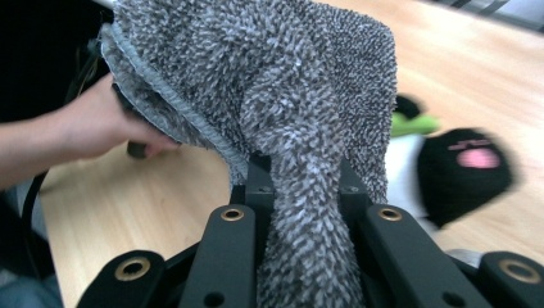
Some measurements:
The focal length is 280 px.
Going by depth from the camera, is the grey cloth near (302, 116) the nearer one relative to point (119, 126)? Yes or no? yes
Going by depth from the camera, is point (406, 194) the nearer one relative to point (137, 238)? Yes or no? yes
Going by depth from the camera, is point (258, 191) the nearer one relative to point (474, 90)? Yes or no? yes
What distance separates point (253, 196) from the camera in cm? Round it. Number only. 8
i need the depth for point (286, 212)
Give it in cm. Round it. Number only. 7
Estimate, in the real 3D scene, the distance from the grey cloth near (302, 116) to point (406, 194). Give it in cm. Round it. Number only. 11
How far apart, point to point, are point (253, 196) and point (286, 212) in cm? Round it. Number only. 1
